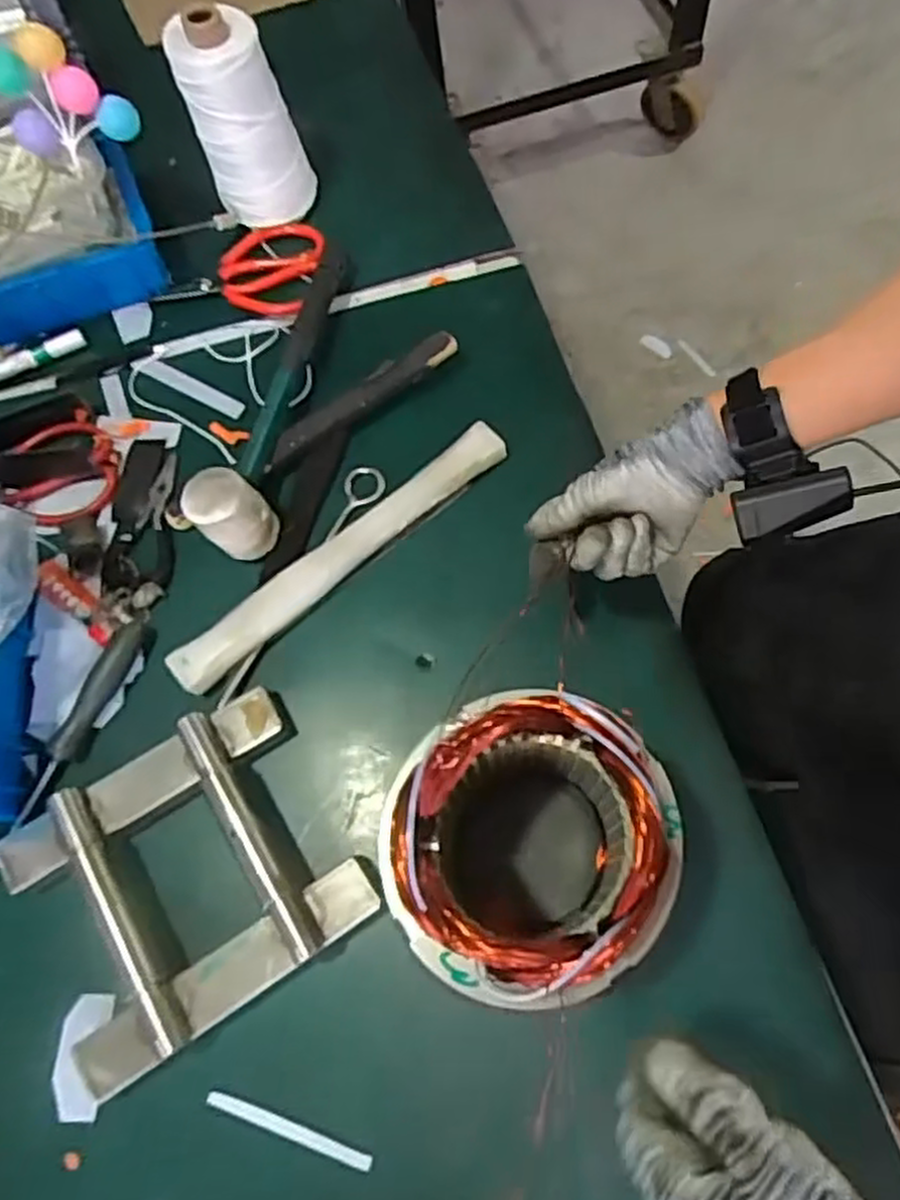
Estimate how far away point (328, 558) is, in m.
0.59
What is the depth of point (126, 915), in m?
0.49
